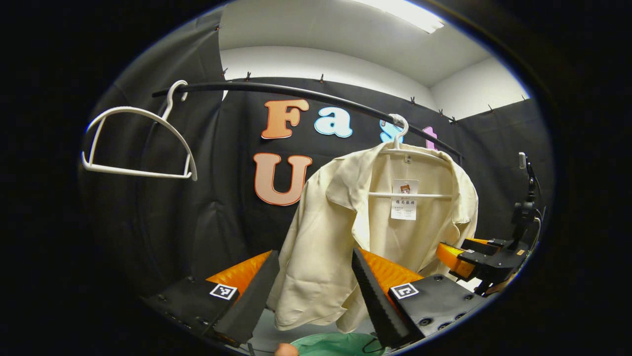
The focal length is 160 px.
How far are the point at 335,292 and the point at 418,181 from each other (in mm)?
320

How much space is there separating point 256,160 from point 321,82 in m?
0.868

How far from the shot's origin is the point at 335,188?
0.989ft

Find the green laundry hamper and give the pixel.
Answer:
[335, 344]

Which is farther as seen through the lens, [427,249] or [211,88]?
[427,249]

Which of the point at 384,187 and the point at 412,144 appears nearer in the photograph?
the point at 384,187

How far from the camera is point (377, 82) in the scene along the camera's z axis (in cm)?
121.2

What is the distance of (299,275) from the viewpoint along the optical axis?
10.67 inches

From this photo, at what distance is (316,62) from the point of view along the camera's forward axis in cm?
120.4

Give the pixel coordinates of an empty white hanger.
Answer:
[138, 144]

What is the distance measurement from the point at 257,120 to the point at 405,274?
3.343ft

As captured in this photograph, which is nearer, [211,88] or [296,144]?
[211,88]

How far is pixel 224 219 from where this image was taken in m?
0.782

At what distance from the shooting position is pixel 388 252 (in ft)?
0.881

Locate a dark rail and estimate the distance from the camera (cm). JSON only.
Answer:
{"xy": [316, 96], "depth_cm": 23.6}

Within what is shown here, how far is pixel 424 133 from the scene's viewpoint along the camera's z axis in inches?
12.45

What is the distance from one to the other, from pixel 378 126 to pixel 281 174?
0.710m

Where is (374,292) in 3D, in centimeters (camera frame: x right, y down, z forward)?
(3.5, 7.7, 6.8)

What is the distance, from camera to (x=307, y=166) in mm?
805

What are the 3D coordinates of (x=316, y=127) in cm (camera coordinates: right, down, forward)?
(0.7, -35.3, 88.3)
